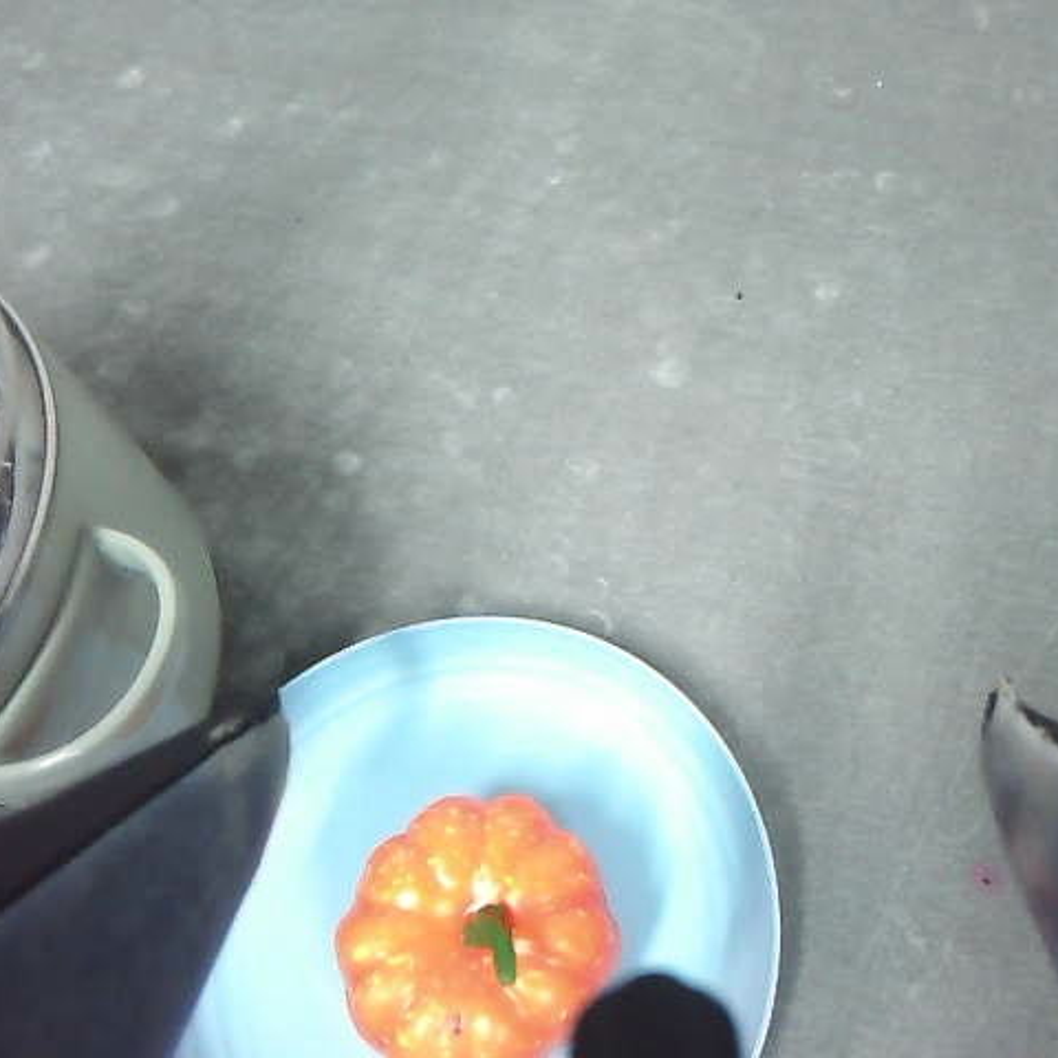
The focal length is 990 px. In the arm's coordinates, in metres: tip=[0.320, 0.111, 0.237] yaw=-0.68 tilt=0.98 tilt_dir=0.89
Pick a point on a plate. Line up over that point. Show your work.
Plate: pixel (481, 706)
Spot straight below the gripper: (626, 1001)
Gap right in the image ≈ -0.054 m
Gap up in the image ≈ 0.095 m
Image right, in the arm's axes = (cos(yaw), sin(yaw)) = (cos(-0.68), sin(-0.68)) = (0.778, -0.629)
Image up, in the arm's axes = (-sin(yaw), cos(yaw)) = (0.629, 0.778)
Move = gap right · image right + gap up · image up = -0.054 · (0.778, -0.629) + 0.095 · (0.629, 0.778) = (0.018, 0.108) m
New position = tip + move = (0.320, 0.111) + (0.018, 0.108) = (0.338, 0.219) m
Distance to move = √(0.018² + 0.108²) = 0.109 m
Lined up to begin with (within 0.02 m)? 0.109 ≥ 0.02, so no
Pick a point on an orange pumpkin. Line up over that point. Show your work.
Orange pumpkin: pixel (477, 937)
Spot straight below the gripper: (626, 1001)
Gap right in the image ≈ -0.041 m
Gap up in the image ≈ 0.006 m
Image right, in the arm's axes = (cos(yaw), sin(yaw)) = (cos(-0.68), sin(-0.68)) = (0.778, -0.629)
Image up, in the arm's axes = (-sin(yaw), cos(yaw)) = (0.629, 0.778)
Move = gap right · image right + gap up · image up = -0.041 · (0.778, -0.629) + 0.006 · (0.629, 0.778) = (-0.028, 0.030) m
New position = tip + move = (0.320, 0.111) + (-0.028, 0.030) = (0.292, 0.141) m
Distance to move = √((-0.028)² + 0.030²) = 0.041 m
Lined up to begin with (within 0.02 m)? 0.041 ≥ 0.02, so no
